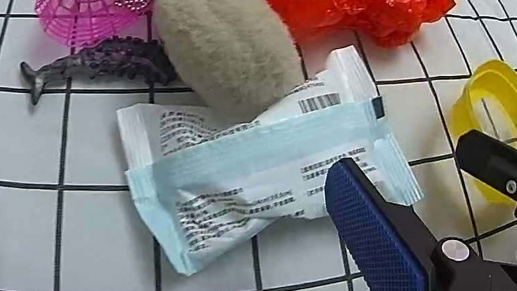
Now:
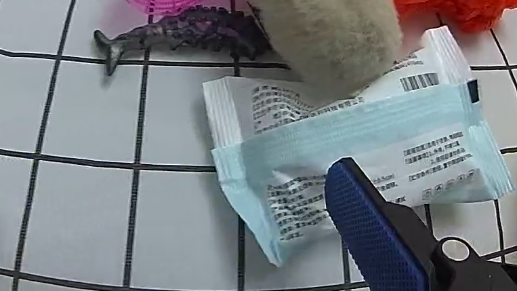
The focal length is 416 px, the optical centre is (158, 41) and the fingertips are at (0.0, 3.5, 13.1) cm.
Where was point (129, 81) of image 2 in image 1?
[52, 109]
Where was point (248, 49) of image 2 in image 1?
[161, 75]
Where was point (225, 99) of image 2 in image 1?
[138, 124]
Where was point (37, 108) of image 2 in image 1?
out of view
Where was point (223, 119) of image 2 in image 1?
[135, 143]
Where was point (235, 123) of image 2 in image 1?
[146, 146]
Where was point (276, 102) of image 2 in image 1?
[179, 127]
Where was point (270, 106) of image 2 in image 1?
[174, 130]
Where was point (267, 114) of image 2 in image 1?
[172, 138]
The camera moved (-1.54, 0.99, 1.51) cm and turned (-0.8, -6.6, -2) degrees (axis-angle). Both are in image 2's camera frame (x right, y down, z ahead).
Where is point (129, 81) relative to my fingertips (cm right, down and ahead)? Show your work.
Same point in image 1: (52, 109)
Lens distortion: too large to triangulate
Estimated depth ≈ 17.3 cm
Right of the camera = (x − centre x) × depth / focal length = (129 − 158) × 17.3 / 416 = -1.2 cm
Down from the camera = (y − centre y) × depth / focal length = (81 − 41) × 17.3 / 416 = 1.7 cm
From the fingertips = (right, down, depth) − fingertips = (-1.2, 1.7, 17.3) − (0.0, 3.5, 13.1) = (-1.2, -1.8, 4.2) cm
Between the fingers? no
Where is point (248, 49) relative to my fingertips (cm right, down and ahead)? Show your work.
Same point in image 1: (161, 75)
Lens distortion: small
With the camera's turn undone = (161, 75) rotated by (0.8, 6.6, 2) degrees = (208, 70)
Disparity in x = 208 − 248 = -40 px
Pixels from centre = 208 − 158 = 50 px
Depth = (focal length × move right − pixels from centre × move ahead) / disparity = (416 × (-1.54) − 50 × 1.51) / (-40) = (-640.64 − 75.5) / (-40) = -716.14 / (-40) = 17.9 cm
Right of the camera = (x − centre x) × depth / focal length = (248 − 158) × 17.9 / 416 = 3.9 cm
Down from the camera = (y − centre y) × depth / focal length = (49 − 41) × 17.9 / 416 = 0.3 cm
From the fingertips = (right, down, depth) − fingertips = (3.9, 0.3, 17.9) − (0.0, 3.5, 13.1) = (3.9, -3.2, 4.8) cm
Between the fingers? no
